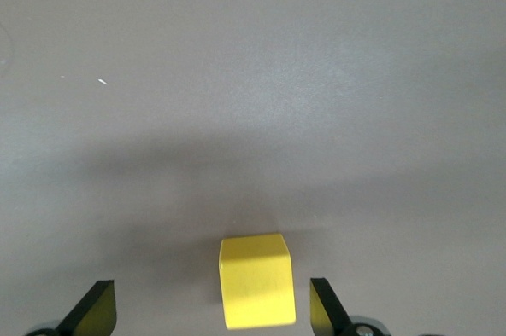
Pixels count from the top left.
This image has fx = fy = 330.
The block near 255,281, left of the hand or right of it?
Right.
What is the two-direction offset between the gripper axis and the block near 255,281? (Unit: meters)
Right by 0.026 m / down by 0.029 m.
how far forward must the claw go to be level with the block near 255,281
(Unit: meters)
0.062 m.
